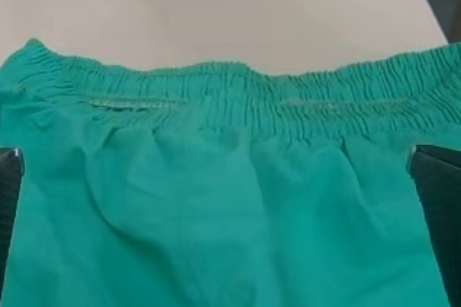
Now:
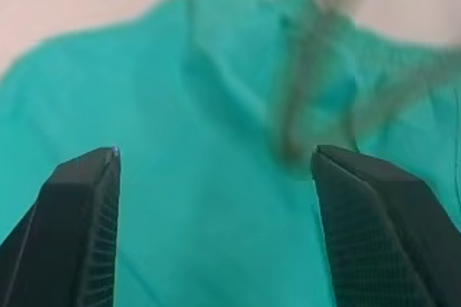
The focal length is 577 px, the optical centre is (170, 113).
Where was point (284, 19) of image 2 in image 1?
[2, 95]
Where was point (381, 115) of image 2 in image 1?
[113, 178]
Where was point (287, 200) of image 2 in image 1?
out of view
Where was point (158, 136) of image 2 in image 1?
out of view
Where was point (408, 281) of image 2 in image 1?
on the gripper
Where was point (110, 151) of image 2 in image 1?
moved
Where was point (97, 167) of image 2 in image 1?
on the gripper
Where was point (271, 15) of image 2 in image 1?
out of view
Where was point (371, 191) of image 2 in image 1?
on the gripper
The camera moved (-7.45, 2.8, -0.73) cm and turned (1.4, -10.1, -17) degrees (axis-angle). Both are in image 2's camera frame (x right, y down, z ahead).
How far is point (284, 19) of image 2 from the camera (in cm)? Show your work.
Same point in image 1: (2, 95)
Lens distortion: small
With the camera's turn undone = (2, 95) rotated by (-1.4, 10.1, 17) degrees = (117, 77)
Parallax in x = 117 - 284 = -167 px
Pixels from centre = 117 - 170 = -53 px
Depth = (focal length × move right - pixels from centre × move ahead) / parallax = (577 × (-7.45) - (-53) × (-0.73)) / (-167) = (-4298.65 - 38.69) / (-167) = -4337.34 / (-167) = 26.0 cm
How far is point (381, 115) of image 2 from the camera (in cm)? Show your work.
Same point in image 1: (113, 178)
Lens distortion: small
With the camera's turn undone = (113, 178) rotated by (-1.4, 10.1, 17) degrees = (195, 187)
Parallax in x = 195 - 381 = -186 px
Pixels from centre = 195 - 170 = 25 px
Depth = (focal length × move right - pixels from centre × move ahead) / parallax = (577 × (-7.45) - 25 × (-0.73)) / (-186) = (-4298.65 - (-18.25)) / (-186) = -4280.4 / (-186) = 23.0 cm
